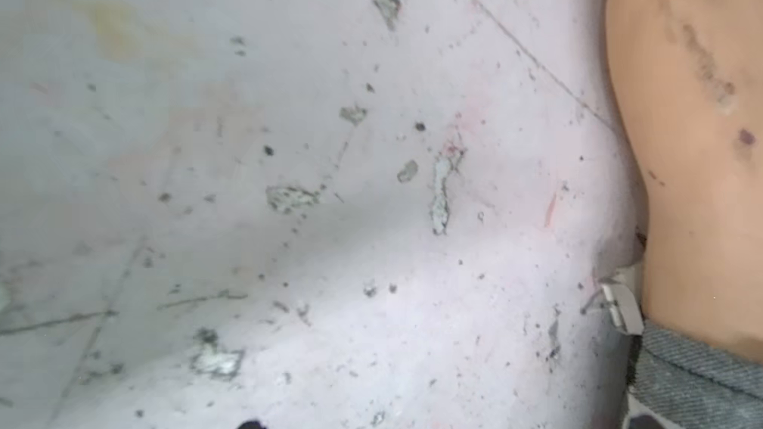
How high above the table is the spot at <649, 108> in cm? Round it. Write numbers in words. Two centimetres
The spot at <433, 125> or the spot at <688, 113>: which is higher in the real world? The spot at <688, 113>
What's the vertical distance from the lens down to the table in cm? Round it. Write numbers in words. Twelve centimetres
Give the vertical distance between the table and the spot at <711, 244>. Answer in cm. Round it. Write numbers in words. Three centimetres
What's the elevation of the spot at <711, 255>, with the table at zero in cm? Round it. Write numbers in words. Three centimetres
